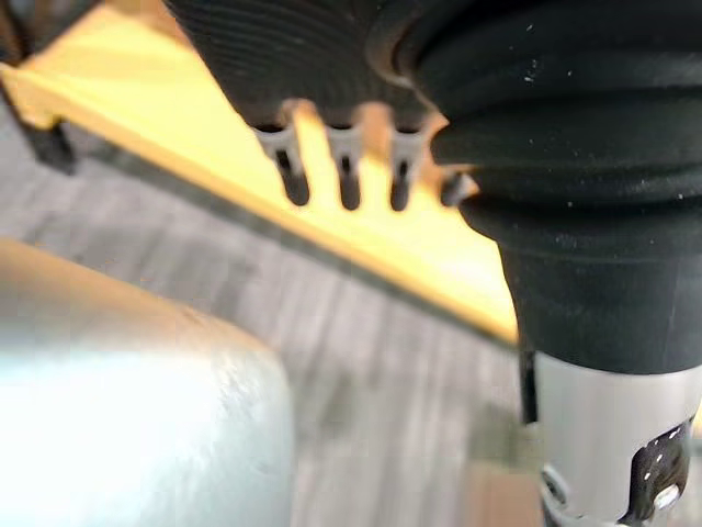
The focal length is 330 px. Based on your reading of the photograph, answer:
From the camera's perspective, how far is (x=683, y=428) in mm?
64

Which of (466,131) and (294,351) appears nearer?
(466,131)

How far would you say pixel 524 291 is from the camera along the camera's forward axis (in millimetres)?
75

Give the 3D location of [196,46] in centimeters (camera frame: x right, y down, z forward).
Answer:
(-4.1, -5.6, 8.3)

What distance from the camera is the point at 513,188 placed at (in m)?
0.066

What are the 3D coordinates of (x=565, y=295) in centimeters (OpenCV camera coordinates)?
(4.1, 0.5, 6.6)

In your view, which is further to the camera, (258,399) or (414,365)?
(414,365)

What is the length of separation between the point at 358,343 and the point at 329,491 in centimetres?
25.0

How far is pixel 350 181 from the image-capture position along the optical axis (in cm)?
17.0

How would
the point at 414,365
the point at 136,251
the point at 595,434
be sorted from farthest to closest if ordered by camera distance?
the point at 414,365, the point at 136,251, the point at 595,434

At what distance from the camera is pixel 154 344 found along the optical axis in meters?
0.097

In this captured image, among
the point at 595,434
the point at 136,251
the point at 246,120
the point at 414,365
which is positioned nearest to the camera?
the point at 595,434

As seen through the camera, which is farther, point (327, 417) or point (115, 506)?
point (327, 417)

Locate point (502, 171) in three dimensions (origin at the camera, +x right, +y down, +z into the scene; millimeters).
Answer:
(28, -20, 66)

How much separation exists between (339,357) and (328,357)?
23 mm

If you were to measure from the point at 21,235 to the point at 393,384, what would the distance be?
0.637 meters

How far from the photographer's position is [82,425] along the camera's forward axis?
0.077 metres

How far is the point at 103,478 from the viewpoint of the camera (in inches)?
3.04

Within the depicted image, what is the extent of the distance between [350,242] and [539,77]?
457 mm

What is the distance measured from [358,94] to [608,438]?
105mm

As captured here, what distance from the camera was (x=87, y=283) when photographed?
0.102m

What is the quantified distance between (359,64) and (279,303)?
543 mm

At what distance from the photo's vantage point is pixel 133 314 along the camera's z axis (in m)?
0.100
